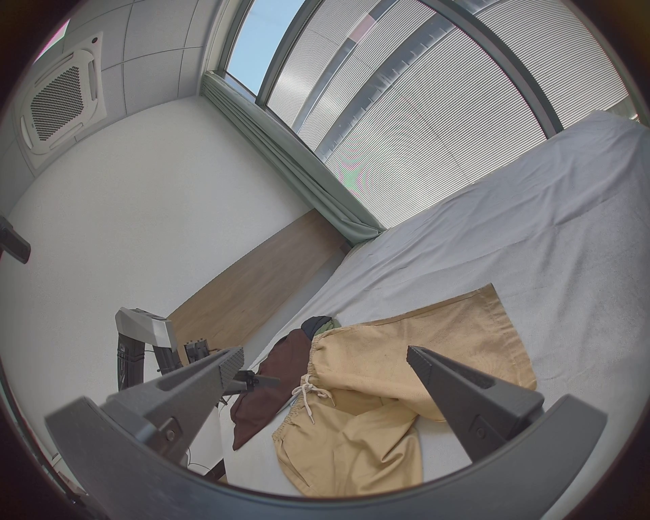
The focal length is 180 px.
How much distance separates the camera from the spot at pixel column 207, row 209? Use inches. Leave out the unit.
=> 41.2
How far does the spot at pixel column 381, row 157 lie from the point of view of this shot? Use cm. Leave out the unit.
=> 103.1
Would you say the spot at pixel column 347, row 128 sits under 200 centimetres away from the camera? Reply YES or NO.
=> YES
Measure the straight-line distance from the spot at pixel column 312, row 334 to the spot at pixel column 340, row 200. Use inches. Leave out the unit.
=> 39.5
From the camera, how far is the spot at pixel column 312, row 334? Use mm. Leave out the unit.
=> 577
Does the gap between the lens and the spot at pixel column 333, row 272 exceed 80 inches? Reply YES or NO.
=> NO
